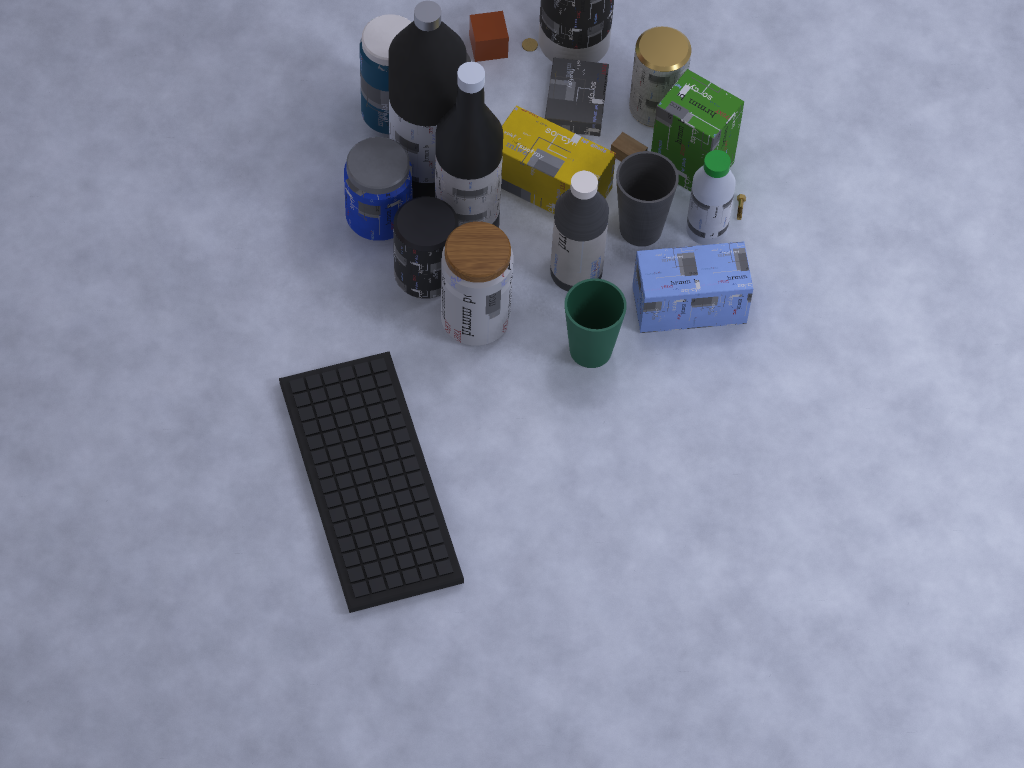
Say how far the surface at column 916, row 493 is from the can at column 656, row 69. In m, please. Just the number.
0.58

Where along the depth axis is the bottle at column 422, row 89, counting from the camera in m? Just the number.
3.20

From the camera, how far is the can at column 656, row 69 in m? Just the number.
3.35

